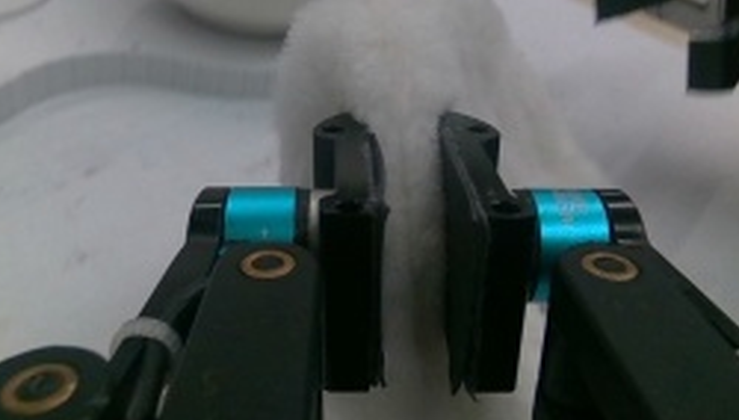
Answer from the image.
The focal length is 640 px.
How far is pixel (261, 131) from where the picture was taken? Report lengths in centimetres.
27cm.
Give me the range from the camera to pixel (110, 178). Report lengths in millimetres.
The camera is 224mm from pixel (110, 178).
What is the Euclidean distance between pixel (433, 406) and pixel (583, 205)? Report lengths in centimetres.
Just about 4cm.
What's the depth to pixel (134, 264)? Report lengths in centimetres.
Somewhere near 20cm.
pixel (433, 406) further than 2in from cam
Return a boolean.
True
